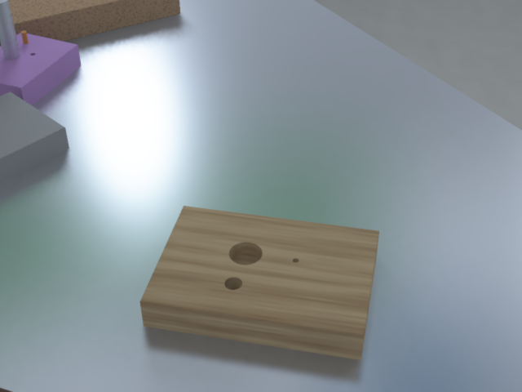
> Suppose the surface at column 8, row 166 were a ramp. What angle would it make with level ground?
90 degrees.
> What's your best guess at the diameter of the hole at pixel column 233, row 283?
1.2cm.
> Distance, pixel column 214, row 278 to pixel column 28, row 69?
33.0cm.
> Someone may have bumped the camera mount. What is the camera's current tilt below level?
38 degrees.
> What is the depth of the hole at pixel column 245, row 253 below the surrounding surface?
1.1cm.
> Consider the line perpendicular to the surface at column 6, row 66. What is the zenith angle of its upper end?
0 degrees.
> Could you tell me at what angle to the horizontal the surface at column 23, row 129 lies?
0 degrees.
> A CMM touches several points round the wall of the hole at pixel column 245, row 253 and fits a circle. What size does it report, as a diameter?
2.3cm.
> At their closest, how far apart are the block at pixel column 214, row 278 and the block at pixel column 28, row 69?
22.9cm.
